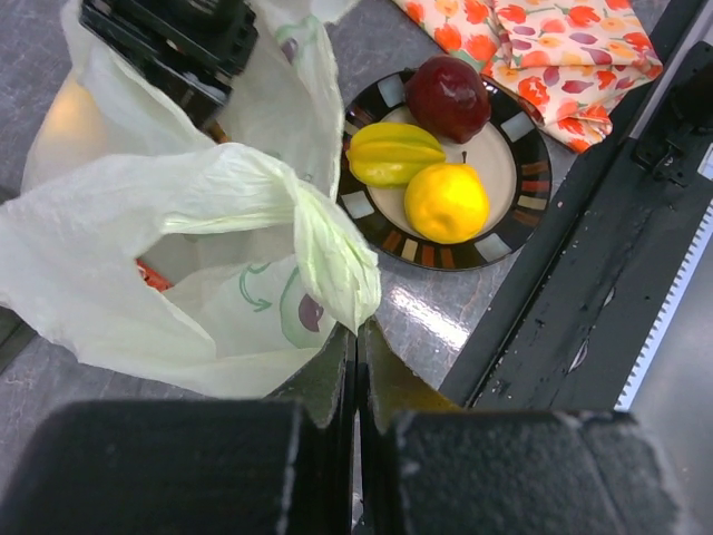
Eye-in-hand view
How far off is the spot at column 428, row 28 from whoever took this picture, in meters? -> It's 0.494 m away.
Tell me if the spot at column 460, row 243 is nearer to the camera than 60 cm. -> yes
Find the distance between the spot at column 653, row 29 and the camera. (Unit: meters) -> 0.541 m.
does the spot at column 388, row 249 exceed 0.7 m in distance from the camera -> no
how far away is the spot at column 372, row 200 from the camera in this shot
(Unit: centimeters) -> I'd estimate 42.6 cm.
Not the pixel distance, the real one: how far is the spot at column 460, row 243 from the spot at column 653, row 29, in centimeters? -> It comes to 40.4 cm.
